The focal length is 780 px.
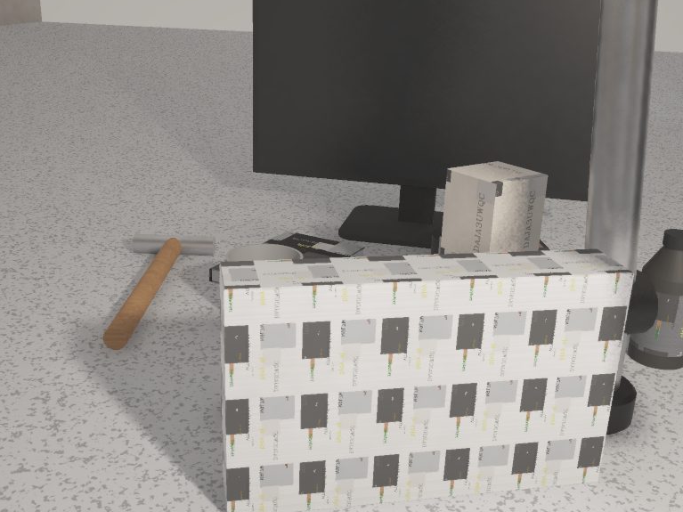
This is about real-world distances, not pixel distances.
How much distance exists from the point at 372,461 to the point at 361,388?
2.46 inches

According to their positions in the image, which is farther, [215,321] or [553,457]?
[215,321]

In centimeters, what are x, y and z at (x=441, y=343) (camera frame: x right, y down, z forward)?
(7.0, 6.2, 55.2)

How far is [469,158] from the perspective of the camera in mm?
1176

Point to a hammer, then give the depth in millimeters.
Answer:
(152, 279), 935 millimeters

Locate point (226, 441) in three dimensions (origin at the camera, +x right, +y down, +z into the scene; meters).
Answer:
(-0.080, 0.129, 0.544)

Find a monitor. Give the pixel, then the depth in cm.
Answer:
(423, 93), 115.9 cm

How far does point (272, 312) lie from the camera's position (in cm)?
51.7

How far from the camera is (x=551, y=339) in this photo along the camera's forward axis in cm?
56.9

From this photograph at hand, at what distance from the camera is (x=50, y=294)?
94.1cm

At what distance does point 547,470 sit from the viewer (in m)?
0.61

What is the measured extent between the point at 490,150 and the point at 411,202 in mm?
147

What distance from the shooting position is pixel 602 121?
640 mm

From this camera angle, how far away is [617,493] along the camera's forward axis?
61.2 centimetres

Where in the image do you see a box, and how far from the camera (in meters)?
(415, 376), 0.557 meters

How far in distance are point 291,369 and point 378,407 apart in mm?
72

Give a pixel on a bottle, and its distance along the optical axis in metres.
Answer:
(673,304), 0.789 metres

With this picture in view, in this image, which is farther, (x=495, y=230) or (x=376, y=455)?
(x=495, y=230)

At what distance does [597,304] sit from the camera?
56.7cm

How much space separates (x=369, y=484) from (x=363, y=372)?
3.73 inches

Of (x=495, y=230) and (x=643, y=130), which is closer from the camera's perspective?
(x=643, y=130)
